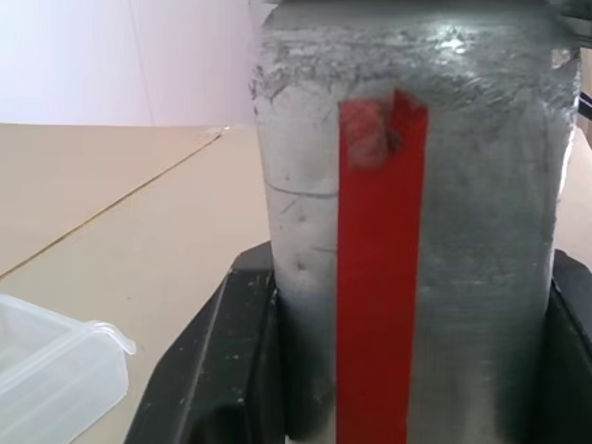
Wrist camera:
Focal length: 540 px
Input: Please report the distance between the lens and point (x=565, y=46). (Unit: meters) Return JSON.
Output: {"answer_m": 0.060}
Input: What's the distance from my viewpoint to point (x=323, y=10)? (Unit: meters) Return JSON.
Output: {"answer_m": 0.061}
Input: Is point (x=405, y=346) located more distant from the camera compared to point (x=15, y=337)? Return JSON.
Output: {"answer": false}
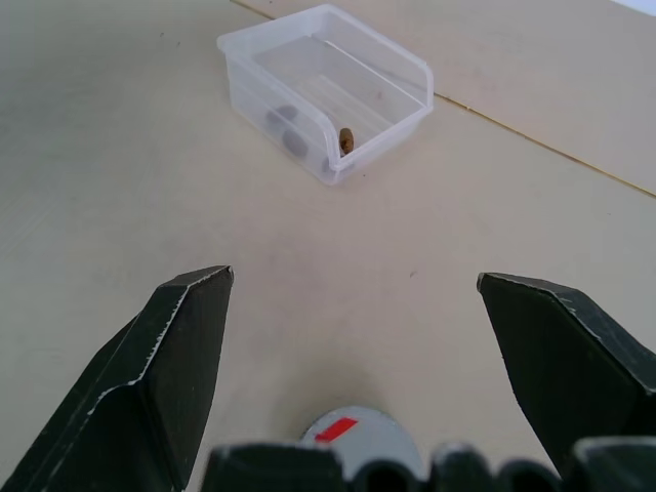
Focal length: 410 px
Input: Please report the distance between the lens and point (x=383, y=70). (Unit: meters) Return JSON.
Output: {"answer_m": 0.282}
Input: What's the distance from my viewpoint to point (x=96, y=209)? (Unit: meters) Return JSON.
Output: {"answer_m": 0.203}
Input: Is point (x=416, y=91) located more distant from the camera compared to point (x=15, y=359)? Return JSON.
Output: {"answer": true}
